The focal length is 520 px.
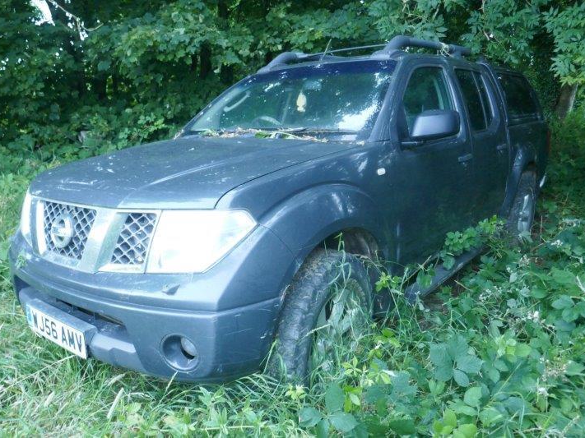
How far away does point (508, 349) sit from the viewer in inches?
81.4

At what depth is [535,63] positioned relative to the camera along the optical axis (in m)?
8.40

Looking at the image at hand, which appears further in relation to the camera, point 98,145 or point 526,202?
point 98,145

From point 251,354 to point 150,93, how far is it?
18.4 ft

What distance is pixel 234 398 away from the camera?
7.19 ft

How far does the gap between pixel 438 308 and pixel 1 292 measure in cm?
286

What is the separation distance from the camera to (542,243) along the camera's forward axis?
14.0ft

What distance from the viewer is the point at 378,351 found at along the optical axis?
7.33ft

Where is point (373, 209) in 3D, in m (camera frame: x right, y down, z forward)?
(0.40, -0.05, 2.60)

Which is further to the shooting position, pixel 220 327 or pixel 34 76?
pixel 34 76

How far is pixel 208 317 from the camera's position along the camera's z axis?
6.03 ft

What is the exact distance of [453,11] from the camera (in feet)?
17.5

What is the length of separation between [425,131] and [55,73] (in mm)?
5808

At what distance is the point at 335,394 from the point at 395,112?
5.40ft

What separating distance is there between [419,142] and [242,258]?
150 centimetres

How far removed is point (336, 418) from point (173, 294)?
712 millimetres

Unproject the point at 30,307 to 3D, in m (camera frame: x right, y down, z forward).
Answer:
(-1.20, 0.41, 2.37)

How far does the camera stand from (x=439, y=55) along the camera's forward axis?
3.70 meters

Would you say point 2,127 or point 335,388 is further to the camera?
point 2,127

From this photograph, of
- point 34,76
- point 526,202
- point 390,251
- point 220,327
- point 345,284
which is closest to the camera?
point 220,327

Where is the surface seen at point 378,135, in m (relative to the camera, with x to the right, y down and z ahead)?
(0.45, -0.44, 2.74)

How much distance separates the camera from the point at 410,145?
2.90 metres

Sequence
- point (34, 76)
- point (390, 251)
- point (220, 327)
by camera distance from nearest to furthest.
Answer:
point (220, 327) < point (390, 251) < point (34, 76)
